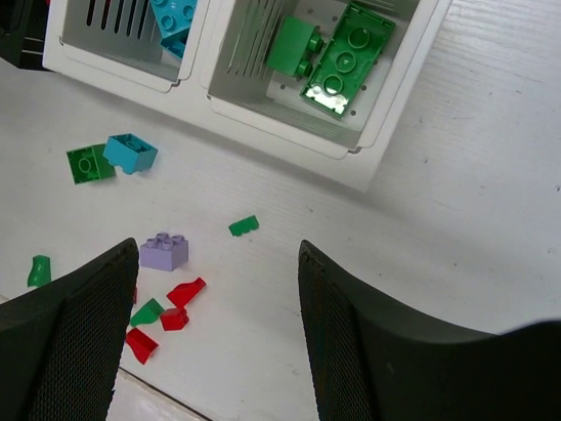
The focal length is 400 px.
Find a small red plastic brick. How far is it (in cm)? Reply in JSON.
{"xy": [184, 292], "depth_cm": 36.7}
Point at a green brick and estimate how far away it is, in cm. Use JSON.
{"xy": [361, 34], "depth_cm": 25.2}
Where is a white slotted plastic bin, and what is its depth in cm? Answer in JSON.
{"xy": [223, 90], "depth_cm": 20.9}
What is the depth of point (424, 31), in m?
0.156
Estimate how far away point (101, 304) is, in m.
0.108
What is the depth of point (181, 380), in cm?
41.1
